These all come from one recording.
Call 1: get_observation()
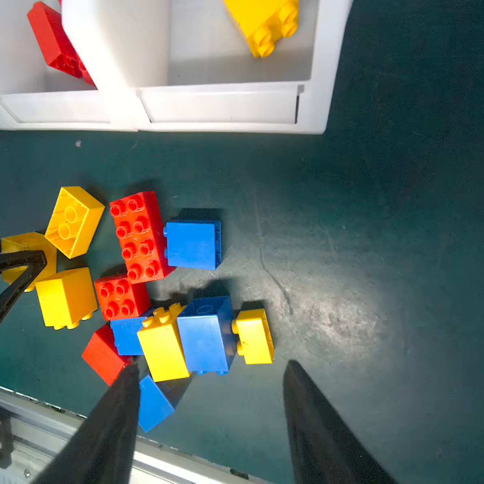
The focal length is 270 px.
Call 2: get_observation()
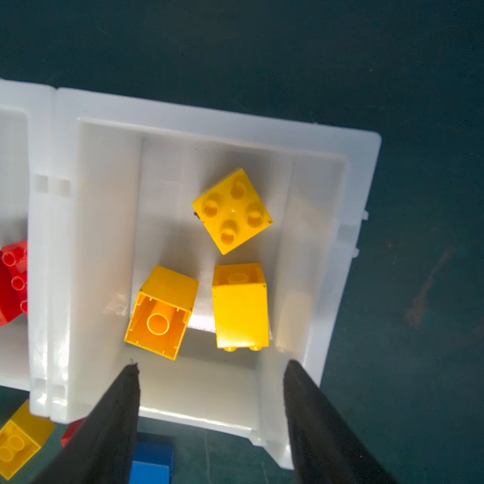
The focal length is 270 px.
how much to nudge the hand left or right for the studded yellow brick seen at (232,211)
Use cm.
right 1.6

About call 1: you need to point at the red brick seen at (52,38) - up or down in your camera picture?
up

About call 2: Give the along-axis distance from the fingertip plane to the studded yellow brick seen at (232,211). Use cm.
7.0

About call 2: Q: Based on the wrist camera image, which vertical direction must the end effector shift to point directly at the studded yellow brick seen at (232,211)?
up

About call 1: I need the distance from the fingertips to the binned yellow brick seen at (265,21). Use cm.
16.9

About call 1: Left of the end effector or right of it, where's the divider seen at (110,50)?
left

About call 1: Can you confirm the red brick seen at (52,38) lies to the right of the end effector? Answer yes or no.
No

